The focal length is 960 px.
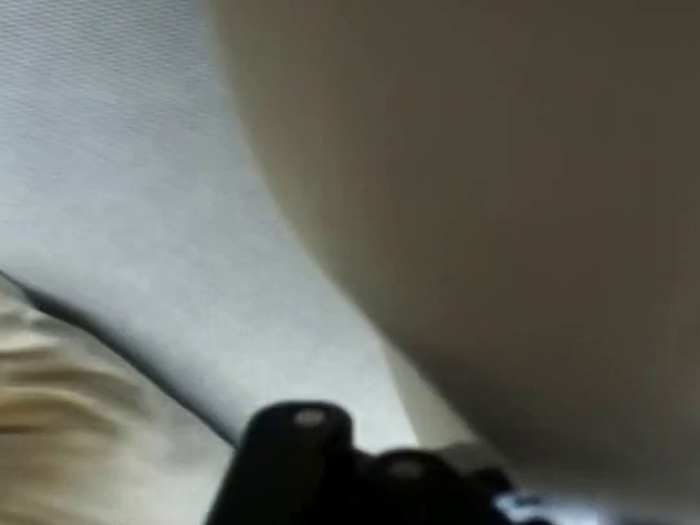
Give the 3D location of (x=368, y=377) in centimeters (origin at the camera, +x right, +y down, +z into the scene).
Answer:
(0.8, 4.6, 38.3)

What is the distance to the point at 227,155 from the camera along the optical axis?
1.074 feet

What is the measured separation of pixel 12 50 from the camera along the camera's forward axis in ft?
1.025

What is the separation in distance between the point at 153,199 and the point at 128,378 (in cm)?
6.9

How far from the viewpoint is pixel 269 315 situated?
36.8cm

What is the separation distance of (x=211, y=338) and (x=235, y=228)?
54 mm

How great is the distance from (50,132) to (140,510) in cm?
13.1

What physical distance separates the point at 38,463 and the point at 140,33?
5.84 inches

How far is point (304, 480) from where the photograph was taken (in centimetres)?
11.2

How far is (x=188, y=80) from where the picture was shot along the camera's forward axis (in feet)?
1.021

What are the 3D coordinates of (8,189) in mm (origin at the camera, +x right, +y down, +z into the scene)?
(-112, -24, 344)

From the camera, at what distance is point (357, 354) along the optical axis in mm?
376

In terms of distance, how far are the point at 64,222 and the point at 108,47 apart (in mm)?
71

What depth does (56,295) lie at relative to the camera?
36.8 cm

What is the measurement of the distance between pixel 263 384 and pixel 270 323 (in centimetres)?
3.3

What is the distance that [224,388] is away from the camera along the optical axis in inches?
15.47

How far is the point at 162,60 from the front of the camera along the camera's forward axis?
30.8 centimetres

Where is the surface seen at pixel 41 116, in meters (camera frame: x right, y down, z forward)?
(-0.096, -0.046, 0.325)
